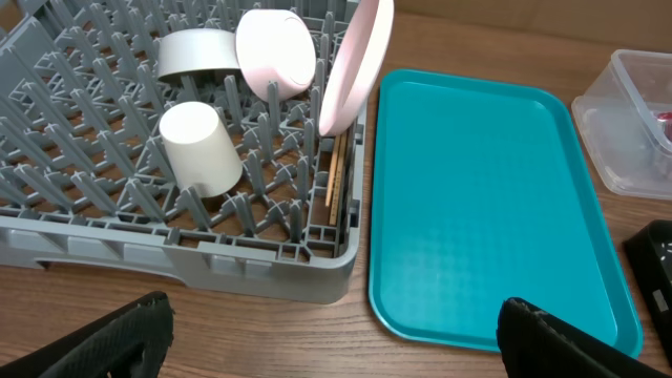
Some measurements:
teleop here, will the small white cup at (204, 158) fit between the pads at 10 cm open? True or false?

true

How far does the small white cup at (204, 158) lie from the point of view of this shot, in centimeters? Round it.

That's 34 cm.

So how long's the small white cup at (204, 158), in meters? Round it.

0.10 m end to end.

